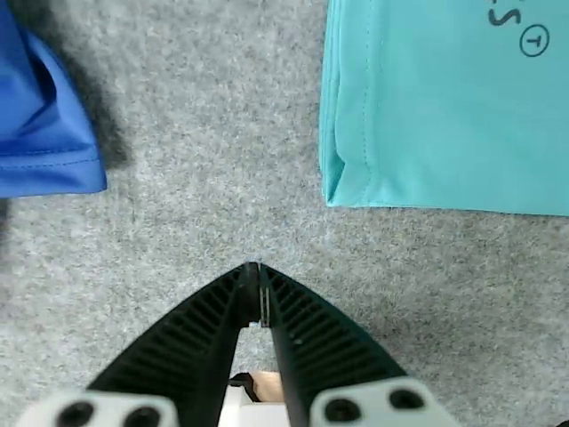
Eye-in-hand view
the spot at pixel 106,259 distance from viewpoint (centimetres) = 20
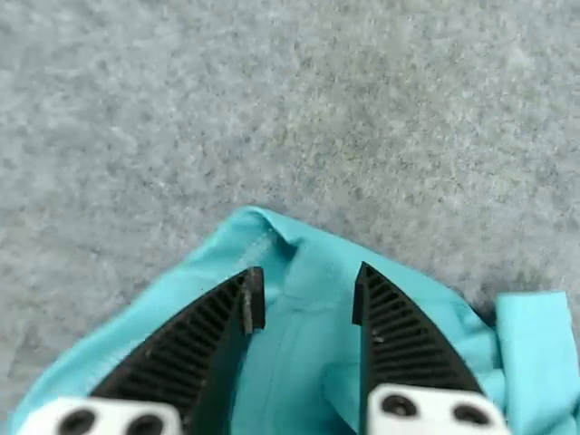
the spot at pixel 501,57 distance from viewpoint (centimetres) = 17
